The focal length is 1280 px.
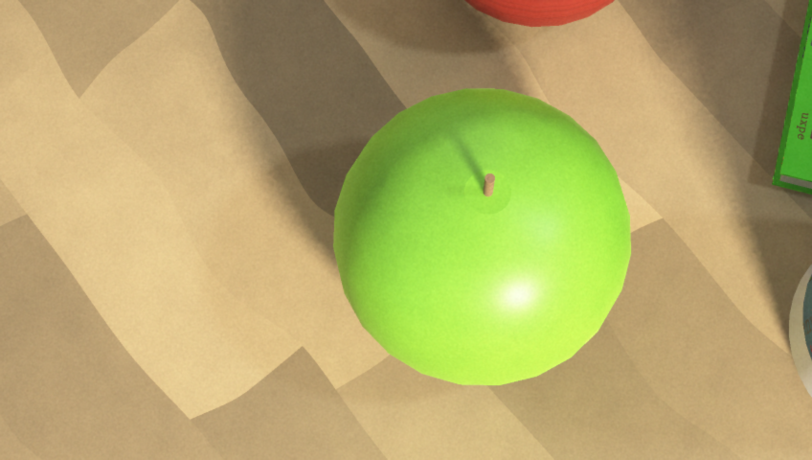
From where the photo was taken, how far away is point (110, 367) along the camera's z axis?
1.256ft

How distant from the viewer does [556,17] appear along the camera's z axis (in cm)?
38.2

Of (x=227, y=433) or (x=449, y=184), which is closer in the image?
(x=449, y=184)

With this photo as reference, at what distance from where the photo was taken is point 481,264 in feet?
1.04

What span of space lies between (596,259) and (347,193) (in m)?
0.07

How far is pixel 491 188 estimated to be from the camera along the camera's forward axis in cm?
31.2

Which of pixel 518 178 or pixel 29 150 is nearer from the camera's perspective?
pixel 518 178

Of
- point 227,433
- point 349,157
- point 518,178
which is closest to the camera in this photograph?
point 518,178

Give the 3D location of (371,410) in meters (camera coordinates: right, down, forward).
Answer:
(-0.010, 0.053, 0.378)

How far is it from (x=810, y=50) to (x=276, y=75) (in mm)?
169

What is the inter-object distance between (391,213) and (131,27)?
14.1 centimetres

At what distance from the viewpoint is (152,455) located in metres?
0.38

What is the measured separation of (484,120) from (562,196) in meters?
0.03

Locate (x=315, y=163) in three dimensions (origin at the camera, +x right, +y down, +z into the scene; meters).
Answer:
(-0.028, -0.021, 0.402)

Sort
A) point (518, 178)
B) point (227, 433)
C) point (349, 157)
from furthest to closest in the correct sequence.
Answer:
point (349, 157)
point (227, 433)
point (518, 178)

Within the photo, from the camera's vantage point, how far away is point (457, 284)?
1.041 ft

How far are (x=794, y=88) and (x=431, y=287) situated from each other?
0.16m

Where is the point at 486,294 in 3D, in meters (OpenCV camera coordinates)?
(0.020, 0.016, 0.317)

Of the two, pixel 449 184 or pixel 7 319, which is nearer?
pixel 449 184

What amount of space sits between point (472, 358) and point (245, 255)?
96 mm

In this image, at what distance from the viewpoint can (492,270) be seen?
1.037ft

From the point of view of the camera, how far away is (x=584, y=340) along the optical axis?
34.1cm

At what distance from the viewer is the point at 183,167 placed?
1.318 ft
